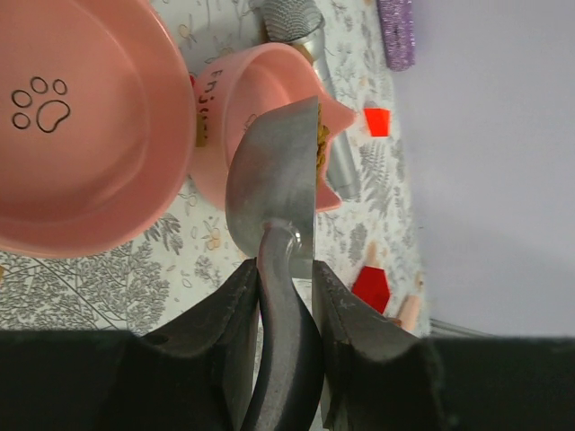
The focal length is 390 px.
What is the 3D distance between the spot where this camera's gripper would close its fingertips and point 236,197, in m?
0.037

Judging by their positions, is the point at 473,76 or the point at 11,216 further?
the point at 473,76

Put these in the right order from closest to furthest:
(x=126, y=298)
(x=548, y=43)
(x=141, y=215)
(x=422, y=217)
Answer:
(x=141, y=215) < (x=126, y=298) < (x=548, y=43) < (x=422, y=217)

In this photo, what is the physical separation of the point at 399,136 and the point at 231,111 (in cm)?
43.0

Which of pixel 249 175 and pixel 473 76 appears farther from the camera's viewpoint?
pixel 473 76

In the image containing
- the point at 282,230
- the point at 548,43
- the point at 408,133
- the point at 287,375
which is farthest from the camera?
the point at 408,133

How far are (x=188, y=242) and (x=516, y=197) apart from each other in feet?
1.887

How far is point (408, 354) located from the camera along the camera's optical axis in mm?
38

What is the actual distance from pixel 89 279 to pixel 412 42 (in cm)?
49.3

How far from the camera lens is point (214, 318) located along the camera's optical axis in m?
0.088

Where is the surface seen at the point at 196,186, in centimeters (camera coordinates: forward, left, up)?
(27.0, 6.4, 2.0)

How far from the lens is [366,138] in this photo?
526mm

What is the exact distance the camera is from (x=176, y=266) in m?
0.281

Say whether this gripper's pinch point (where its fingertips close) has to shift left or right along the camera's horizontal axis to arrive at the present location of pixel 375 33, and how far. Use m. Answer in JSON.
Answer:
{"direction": "right", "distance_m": 0.118}

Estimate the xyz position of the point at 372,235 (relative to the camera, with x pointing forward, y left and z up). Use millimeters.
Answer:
(584, -128, -31)

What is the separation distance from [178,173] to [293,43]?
165mm

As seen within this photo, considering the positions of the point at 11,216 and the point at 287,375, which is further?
the point at 11,216

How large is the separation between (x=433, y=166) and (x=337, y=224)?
0.945ft

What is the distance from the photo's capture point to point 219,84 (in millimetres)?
233

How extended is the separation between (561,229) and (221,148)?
64.5cm

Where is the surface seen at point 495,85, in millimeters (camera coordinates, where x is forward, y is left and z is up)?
(529, -288, 180)

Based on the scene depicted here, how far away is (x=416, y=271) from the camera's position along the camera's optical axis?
2.663 feet

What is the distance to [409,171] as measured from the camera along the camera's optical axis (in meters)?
0.695

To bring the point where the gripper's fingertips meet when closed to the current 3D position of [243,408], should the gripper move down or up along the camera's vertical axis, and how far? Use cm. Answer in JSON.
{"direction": "down", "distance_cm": 2.6}

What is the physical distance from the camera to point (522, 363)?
0.104ft

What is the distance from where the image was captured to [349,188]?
0.448m

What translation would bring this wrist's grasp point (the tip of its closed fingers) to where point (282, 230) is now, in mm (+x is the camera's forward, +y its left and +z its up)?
(1, 1, 15)
